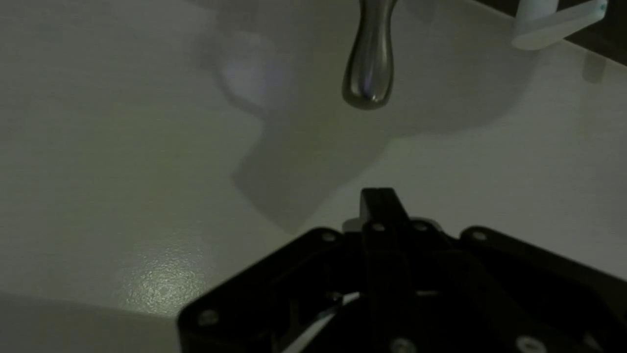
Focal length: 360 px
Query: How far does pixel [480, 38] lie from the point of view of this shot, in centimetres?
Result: That's 34.0 centimetres.
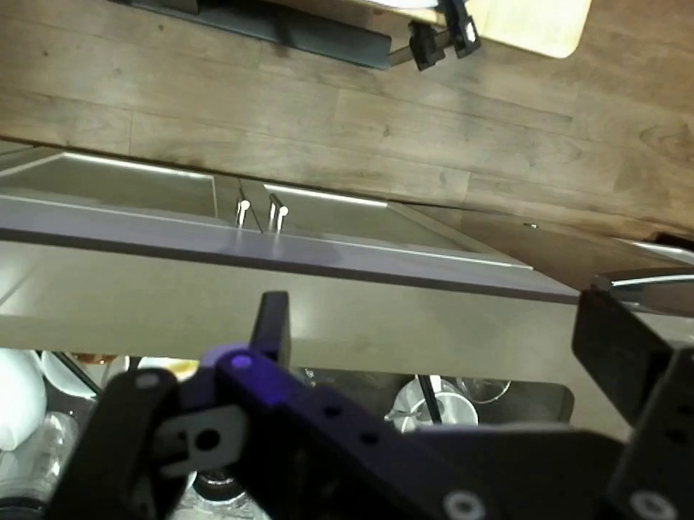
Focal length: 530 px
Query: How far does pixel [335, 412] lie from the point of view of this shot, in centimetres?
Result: That's 9.2 centimetres.
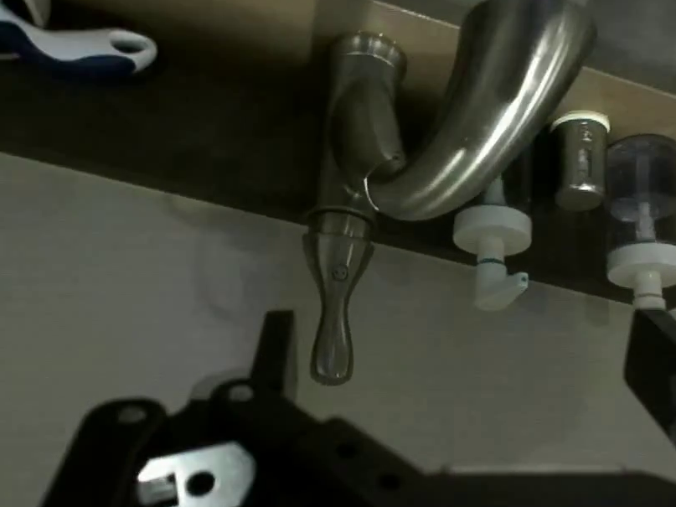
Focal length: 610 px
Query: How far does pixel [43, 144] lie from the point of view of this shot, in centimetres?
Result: That's 48.9 centimetres.
